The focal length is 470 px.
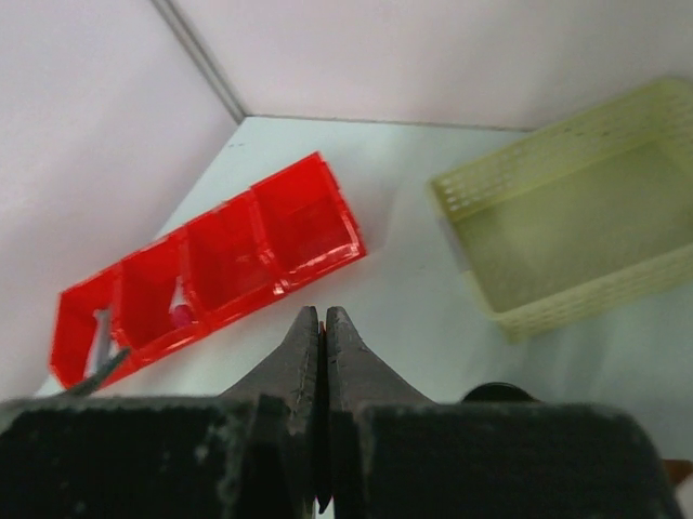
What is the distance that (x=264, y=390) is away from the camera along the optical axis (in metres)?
0.080

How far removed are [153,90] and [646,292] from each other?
0.828 meters

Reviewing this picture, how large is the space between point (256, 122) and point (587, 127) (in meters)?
0.630

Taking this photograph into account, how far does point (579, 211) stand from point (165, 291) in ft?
2.030

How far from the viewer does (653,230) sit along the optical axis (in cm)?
51.5

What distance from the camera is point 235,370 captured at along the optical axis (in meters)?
0.620

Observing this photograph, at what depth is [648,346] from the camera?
0.455 meters

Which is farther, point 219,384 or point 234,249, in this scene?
point 234,249

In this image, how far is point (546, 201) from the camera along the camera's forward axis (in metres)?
0.587

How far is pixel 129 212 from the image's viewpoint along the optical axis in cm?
85.8

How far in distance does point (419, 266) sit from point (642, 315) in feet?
0.801

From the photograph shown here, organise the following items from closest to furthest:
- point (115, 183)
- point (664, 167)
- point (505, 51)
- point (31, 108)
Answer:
point (664, 167)
point (505, 51)
point (31, 108)
point (115, 183)

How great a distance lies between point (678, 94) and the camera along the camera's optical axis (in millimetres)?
514

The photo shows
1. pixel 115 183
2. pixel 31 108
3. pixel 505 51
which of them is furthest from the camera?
pixel 115 183

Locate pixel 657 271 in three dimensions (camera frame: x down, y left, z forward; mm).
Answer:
(11, -283, 436)

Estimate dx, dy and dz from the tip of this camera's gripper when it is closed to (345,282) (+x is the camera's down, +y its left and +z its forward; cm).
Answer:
(1.4, -0.6, 48.4)

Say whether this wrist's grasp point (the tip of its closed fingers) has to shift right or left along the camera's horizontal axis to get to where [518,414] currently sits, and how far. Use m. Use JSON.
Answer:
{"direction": "right", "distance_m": 0.021}

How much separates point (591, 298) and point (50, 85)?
0.805 metres

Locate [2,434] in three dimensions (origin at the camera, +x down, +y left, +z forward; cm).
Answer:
(1.3, 2.6, 3.3)

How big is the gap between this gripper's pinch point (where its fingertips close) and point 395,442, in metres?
0.116

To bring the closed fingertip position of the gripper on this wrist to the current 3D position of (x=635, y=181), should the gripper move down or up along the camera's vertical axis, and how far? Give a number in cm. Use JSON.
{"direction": "up", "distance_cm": 10.9}

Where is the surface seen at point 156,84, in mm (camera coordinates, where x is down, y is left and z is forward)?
(-325, 354, 846)

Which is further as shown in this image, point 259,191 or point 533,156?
point 259,191

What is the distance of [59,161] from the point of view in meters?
0.738

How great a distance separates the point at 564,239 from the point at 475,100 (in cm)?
25.4

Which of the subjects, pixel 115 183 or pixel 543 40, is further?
pixel 115 183

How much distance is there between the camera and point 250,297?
623 mm
